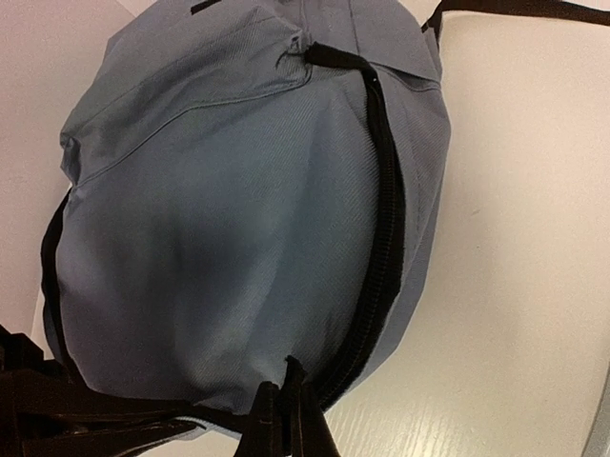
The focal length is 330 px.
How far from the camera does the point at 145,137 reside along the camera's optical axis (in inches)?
7.61

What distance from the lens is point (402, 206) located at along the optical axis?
12.8cm

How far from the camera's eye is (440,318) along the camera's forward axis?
19.5 centimetres

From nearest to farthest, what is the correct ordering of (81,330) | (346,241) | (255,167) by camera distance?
(346,241)
(255,167)
(81,330)

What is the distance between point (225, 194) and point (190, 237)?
0.100 feet

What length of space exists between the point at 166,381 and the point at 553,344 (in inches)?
9.14

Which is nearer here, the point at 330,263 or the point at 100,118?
the point at 330,263

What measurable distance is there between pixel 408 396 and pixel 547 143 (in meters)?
0.205

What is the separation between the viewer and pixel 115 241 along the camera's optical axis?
185 millimetres

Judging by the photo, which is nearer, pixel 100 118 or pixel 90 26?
pixel 100 118

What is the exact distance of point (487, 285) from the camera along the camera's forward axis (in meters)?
0.187

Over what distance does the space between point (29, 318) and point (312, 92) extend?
63.7cm

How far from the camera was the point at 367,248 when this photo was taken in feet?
0.416

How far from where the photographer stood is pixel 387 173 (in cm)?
13.2

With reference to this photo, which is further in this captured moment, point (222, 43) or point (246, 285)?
point (222, 43)

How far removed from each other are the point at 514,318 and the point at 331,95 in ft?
0.567

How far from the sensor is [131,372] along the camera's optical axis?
16.3cm

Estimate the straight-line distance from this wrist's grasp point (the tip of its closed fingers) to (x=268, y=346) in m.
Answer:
0.041

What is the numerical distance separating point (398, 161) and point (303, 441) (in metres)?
0.114

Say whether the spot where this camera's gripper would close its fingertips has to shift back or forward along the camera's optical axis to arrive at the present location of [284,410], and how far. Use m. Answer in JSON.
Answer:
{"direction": "back", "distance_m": 0.018}

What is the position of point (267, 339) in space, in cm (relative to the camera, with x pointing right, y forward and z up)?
(-1.3, 13.3, -4.7)

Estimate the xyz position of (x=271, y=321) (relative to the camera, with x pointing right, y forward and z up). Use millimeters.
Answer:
(-11, 135, -39)

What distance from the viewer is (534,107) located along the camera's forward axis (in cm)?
19.8

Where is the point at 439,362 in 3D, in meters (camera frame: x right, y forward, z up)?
(0.091, 0.186, -0.086)

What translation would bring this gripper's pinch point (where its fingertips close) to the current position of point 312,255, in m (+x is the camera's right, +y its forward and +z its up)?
(0.003, 0.040, 0.040)

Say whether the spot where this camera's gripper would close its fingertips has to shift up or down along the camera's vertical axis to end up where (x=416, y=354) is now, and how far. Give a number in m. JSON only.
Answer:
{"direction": "down", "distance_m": 0.031}

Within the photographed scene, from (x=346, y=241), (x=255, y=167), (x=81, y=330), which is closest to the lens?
(x=346, y=241)
